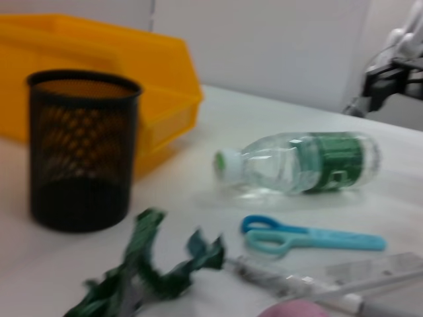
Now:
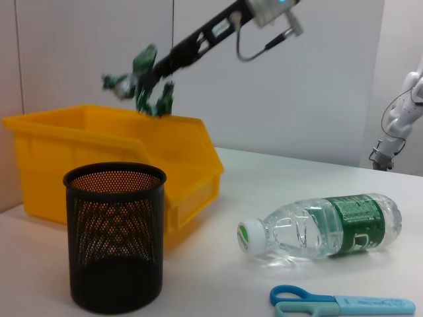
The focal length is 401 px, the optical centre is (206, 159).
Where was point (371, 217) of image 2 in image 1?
[351, 154]
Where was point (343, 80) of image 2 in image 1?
[333, 20]
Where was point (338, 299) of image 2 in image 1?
[310, 231]
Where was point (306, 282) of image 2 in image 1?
[279, 215]
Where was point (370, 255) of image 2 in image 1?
[344, 194]
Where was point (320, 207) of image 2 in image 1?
[302, 141]
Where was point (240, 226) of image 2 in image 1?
[217, 154]
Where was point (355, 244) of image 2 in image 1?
[331, 180]
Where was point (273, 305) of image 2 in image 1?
[245, 233]
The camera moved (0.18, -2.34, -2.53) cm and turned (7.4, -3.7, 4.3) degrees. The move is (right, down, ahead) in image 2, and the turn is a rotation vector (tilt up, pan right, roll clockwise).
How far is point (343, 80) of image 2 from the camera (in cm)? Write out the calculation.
In image 1: (333, 20)
Lens distortion: small
Corrected for the turn = (333, 20) rotated by (-7.4, 3.7, -4.3) degrees = (348, 64)
Parallax in y = 64 - 80 = -16 px
Pixels from centre = 64 - 159 = -95 px
Depth = (focal length * move down - pixels from centre * move ahead) / parallax = (401 * (-2.34) - (-95) * (-2.53)) / (-16) = (-938.34 - 240.35) / (-16) = -1178.69 / (-16) = 73.7 cm
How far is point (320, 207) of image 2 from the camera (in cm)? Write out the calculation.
In image 1: (302, 141)
Lens distortion: small
Corrected for the turn = (302, 141) rotated by (-7.4, 3.7, -4.3) degrees = (330, 185)
Parallax in y = 185 - 207 = -22 px
Pixels from centre = 185 - 159 = 26 px
Depth = (focal length * move down - pixels from centre * move ahead) / parallax = (401 * (-2.34) - 26 * (-2.53)) / (-22) = (-938.34 - (-65.78)) / (-22) = -872.56 / (-22) = 39.7 cm
